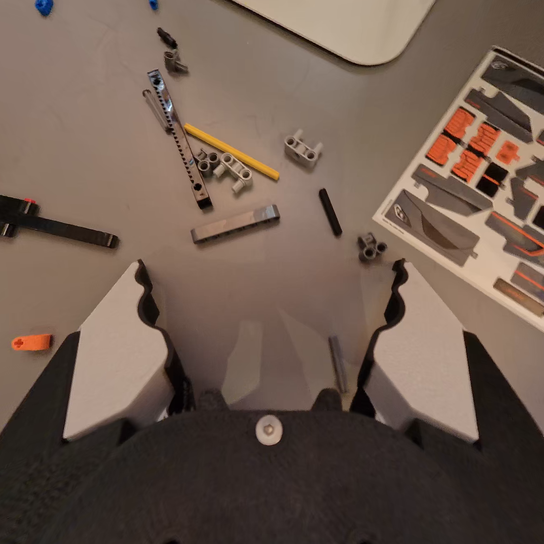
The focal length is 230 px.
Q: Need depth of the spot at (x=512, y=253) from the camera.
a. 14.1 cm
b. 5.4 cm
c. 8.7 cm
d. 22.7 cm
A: a
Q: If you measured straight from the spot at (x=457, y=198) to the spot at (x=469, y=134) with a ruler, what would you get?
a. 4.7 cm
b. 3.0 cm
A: a
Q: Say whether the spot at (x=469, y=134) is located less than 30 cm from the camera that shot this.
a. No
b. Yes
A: b
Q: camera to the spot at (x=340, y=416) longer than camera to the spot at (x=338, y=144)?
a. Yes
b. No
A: b
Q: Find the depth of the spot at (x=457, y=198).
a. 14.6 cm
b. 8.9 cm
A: a
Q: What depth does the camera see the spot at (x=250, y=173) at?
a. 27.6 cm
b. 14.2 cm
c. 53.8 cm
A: b
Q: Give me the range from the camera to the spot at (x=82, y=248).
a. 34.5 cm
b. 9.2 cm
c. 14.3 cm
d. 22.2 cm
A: c
